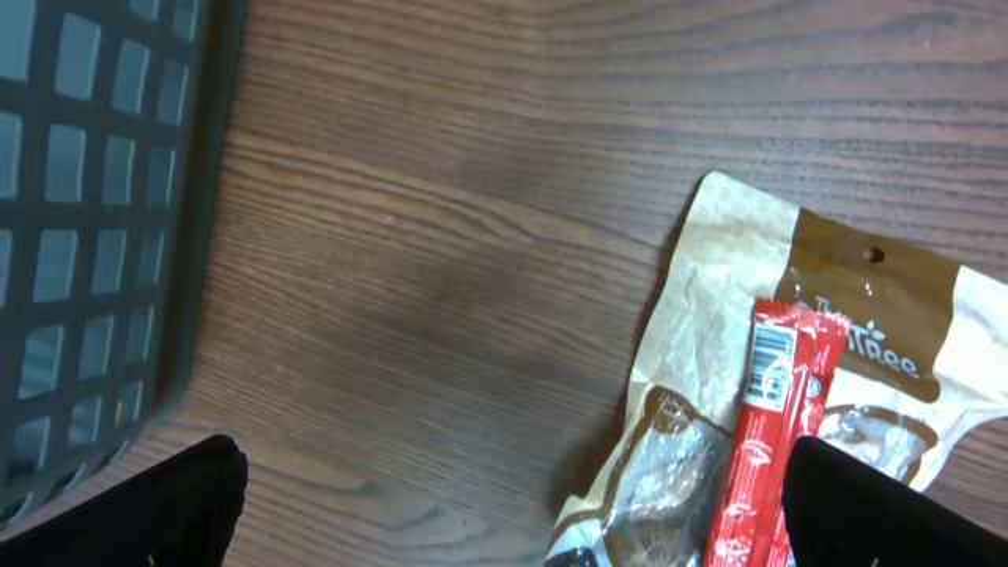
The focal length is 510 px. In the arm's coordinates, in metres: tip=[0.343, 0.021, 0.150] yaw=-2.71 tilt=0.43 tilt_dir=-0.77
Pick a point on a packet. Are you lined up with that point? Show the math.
Packet: at (919, 391)
Going straight down, the gripper lands at: (557, 337)
Gap right in the picture ≈ 0.148 m
Gap up in the picture ≈ -0.013 m
Picture right, in the arm's axes = (cos(yaw), sin(yaw)) = (cos(-2.71), sin(-2.71)) = (-0.908, -0.418)
Picture up, in the arm's axes = (-sin(yaw), cos(yaw)) = (0.418, -0.908)
Move = gap right × picture right + gap up × picture up = 0.148 × (-0.908, -0.418) + (-0.013) × (0.418, -0.908) = (-0.140, -0.050) m
Target = tip + move = (0.343, 0.021) + (-0.140, -0.050) = (0.203, -0.029) m
Distance to move = √((-0.140)² + (-0.050)²) = 0.149 m
Lined up (within 0.02 m)? 0.149 ≥ 0.02, so no
